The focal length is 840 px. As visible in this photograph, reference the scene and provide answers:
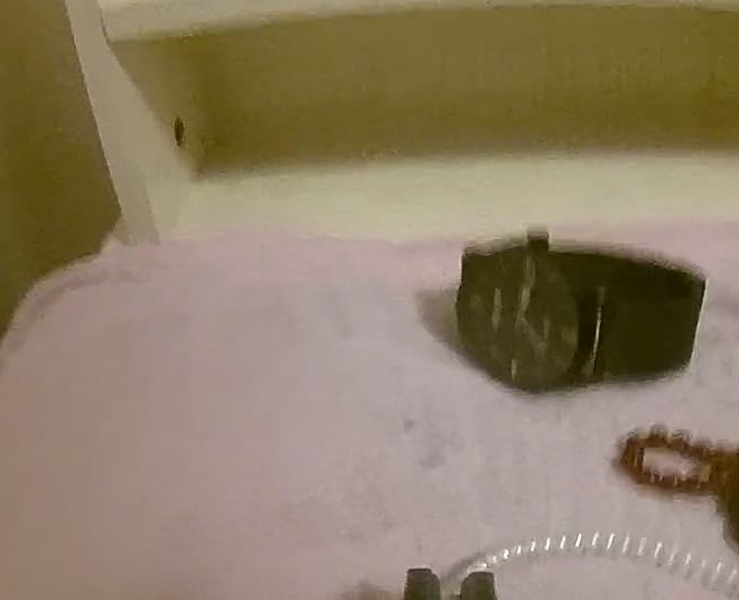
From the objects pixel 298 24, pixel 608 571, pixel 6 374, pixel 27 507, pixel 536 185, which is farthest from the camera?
pixel 298 24

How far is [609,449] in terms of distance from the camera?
0.671 ft

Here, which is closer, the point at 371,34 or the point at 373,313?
the point at 373,313

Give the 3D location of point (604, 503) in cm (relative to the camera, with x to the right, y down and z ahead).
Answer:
(5.6, 4.8, 19.0)

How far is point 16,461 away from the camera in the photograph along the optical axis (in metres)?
0.223

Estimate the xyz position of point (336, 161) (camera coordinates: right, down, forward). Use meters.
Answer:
(-0.015, -0.060, 0.362)

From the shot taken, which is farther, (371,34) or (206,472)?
(371,34)

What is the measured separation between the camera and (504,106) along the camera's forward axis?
1.215 ft

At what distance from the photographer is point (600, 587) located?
0.558 ft

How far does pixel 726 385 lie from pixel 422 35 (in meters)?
0.214

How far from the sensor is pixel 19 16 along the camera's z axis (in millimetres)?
358

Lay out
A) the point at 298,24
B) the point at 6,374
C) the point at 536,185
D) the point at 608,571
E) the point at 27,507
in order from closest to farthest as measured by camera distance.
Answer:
the point at 608,571
the point at 27,507
the point at 6,374
the point at 536,185
the point at 298,24

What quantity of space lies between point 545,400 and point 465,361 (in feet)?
0.091

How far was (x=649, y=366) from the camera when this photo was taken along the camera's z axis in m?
0.218

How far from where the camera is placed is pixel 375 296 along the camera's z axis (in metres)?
0.268

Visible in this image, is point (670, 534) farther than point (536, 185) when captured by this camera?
No

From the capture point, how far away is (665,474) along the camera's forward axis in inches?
7.57

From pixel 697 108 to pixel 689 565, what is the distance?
25.4 cm

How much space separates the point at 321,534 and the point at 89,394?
0.094m

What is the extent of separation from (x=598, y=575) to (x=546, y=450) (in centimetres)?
4.1

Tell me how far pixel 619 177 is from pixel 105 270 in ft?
0.668

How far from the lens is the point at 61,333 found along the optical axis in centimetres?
27.1

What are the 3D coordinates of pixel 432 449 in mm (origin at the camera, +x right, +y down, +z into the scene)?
(16, 38, 212)
